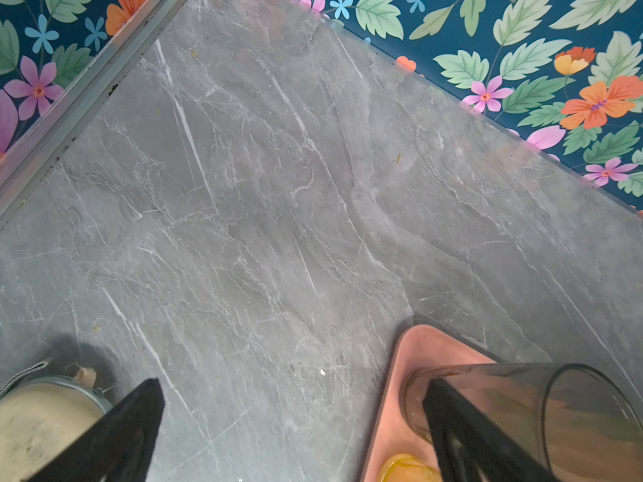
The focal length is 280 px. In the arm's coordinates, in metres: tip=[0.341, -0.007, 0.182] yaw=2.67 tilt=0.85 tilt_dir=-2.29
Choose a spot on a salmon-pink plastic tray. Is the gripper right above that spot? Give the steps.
Salmon-pink plastic tray: at (427, 346)
Going straight down, the gripper lands at: (249, 363)
Gap right in the image: about 0.182 m
Gap up in the image: about 0.012 m
Image right, in the arm's axes = (cos(yaw), sin(yaw)) = (cos(2.67), sin(2.67)) = (-0.891, 0.454)
Image up, in the arm's axes = (-sin(yaw), cos(yaw)) = (-0.454, -0.891)
Move = gap right * image right + gap up * image up = 0.182 * (-0.891, 0.454) + 0.012 * (-0.454, -0.891) = (-0.168, 0.072) m
Goal = tip + move = (0.341, -0.007) + (-0.168, 0.072) = (0.173, 0.065) m
Distance to move = sqrt((-0.168)^2 + 0.072^2) = 0.183 m
Lined up (within 0.02 m)? 0.183 >= 0.02, so no
